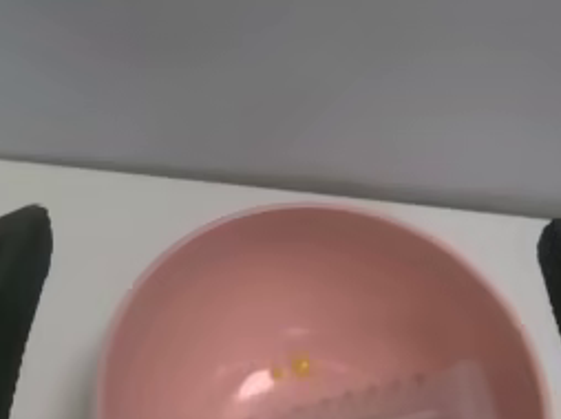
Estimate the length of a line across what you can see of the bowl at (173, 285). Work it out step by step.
Physical size ≈ 14.5 cm
Edge pixels: (96, 417), (548, 417)
Size in the image = 548 - 96 = 452 px
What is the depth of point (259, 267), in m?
0.29
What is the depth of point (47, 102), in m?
0.34
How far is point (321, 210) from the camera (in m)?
0.28
